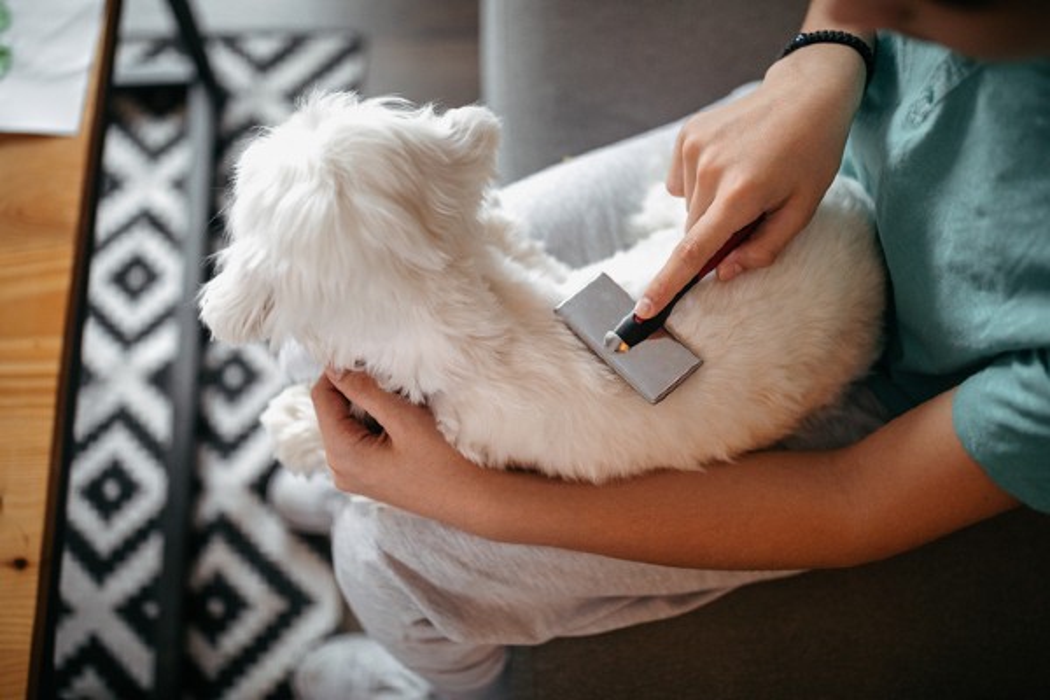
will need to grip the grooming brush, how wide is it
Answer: around 3.2 inches
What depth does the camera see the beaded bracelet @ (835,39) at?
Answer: around 26.1 inches
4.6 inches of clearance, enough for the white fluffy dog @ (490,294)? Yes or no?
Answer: no
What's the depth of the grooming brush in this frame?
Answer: around 25.1 inches
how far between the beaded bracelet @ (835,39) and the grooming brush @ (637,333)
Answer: around 8.6 inches
